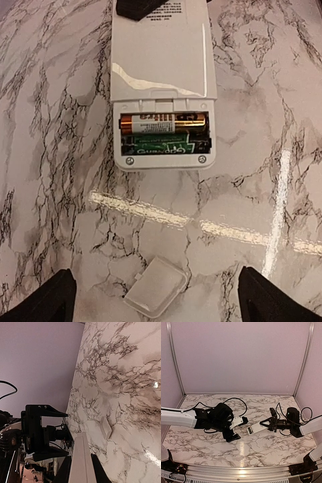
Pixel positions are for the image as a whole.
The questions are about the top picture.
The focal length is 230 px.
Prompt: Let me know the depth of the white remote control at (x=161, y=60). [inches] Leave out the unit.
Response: 4.2

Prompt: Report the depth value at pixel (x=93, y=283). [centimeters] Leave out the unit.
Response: 19.9

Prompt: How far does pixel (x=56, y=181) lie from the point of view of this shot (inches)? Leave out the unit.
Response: 9.4

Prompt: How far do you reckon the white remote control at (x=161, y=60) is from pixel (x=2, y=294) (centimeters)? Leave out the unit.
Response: 31.3

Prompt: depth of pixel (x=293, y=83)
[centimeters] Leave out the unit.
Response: 23.4

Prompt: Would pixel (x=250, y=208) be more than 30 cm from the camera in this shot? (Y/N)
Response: N

